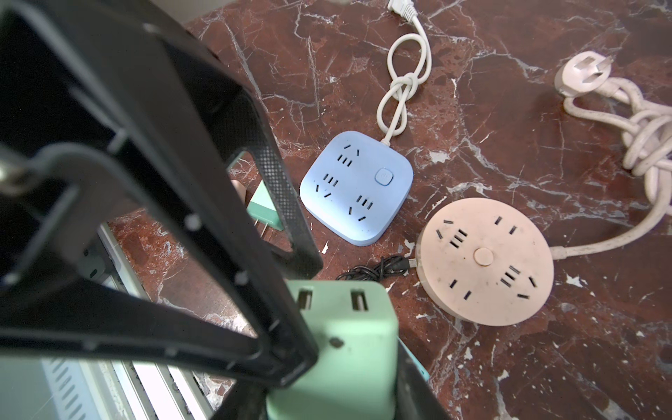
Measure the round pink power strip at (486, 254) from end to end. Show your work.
Actual size ≈ 10.1 cm
Endpoints: (469, 321), (501, 202)
Apparent size = sqrt((501 - 469)^2 + (321 - 202)^2) = 123 px
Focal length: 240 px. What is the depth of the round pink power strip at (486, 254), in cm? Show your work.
Depth = focal length * actual size / apparent size = 240 * 10.1 / 123 = 19.7 cm
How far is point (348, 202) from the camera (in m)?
0.234
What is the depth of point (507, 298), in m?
0.187
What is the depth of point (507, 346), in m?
0.202
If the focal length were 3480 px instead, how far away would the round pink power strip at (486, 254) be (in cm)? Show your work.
Depth = focal length * actual size / apparent size = 3480 * 10.1 / 123 = 285.8 cm
